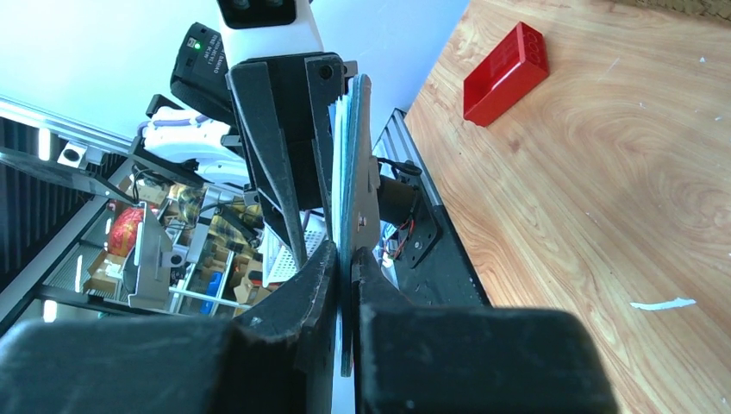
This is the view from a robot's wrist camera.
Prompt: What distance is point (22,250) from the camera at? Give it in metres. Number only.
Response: 3.492

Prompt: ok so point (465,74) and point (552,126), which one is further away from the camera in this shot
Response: point (465,74)

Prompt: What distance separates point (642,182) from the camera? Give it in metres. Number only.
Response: 0.248

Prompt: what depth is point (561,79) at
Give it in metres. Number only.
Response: 0.353

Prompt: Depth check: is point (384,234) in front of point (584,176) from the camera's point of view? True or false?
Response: false

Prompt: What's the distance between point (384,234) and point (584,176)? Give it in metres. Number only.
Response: 0.356

